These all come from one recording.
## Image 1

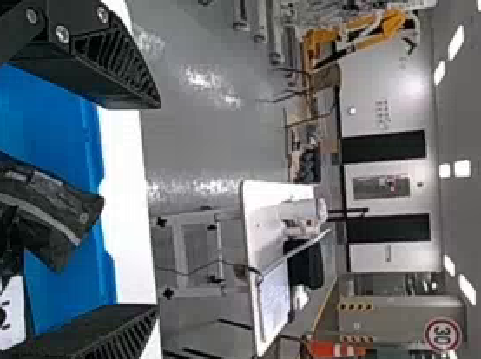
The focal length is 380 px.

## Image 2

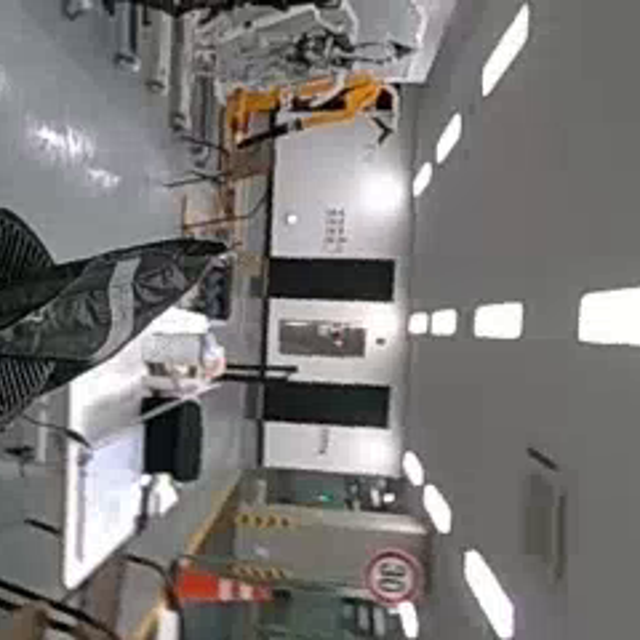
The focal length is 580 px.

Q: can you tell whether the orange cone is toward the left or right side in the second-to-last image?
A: right
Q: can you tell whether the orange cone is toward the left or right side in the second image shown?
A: left
